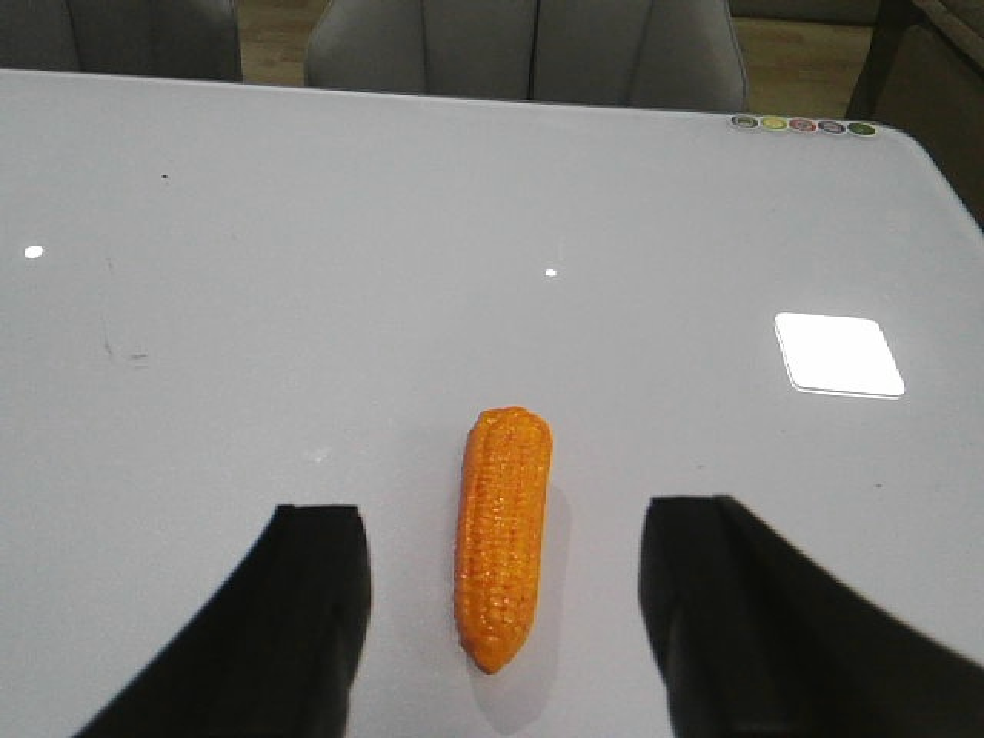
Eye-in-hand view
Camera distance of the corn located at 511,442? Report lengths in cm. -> 38.4 centimetres
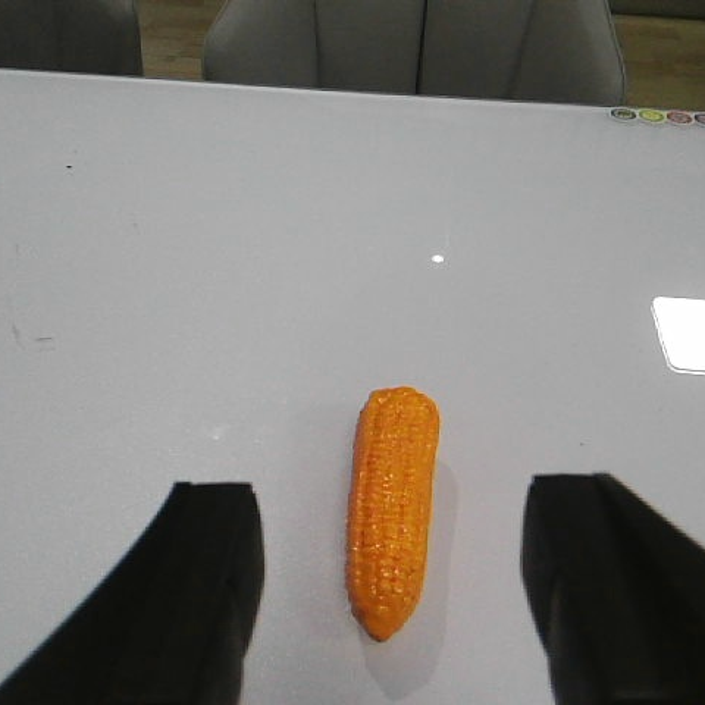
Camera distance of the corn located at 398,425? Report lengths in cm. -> 38.1 centimetres
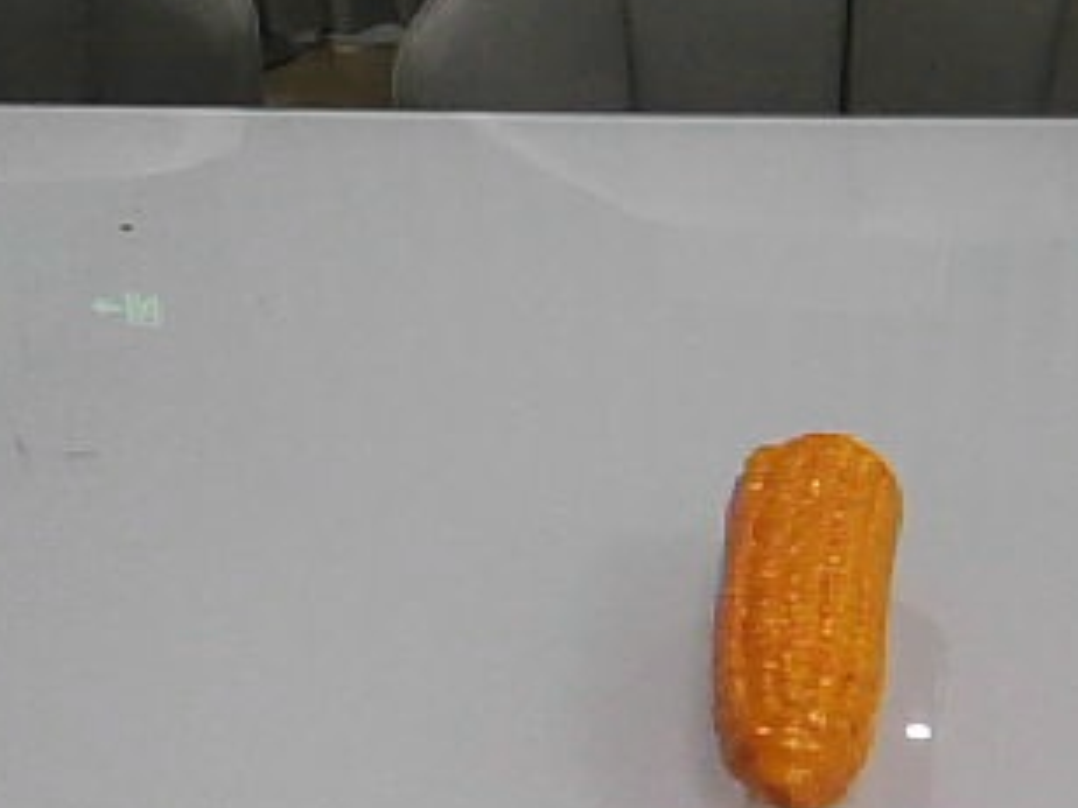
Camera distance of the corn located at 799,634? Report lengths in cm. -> 39.0 centimetres
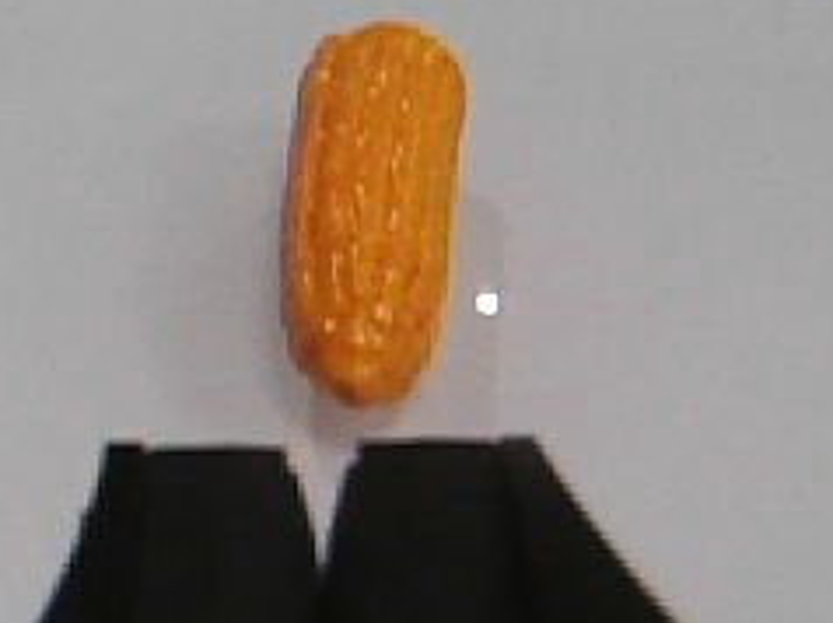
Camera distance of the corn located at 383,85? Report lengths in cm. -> 44.3 centimetres
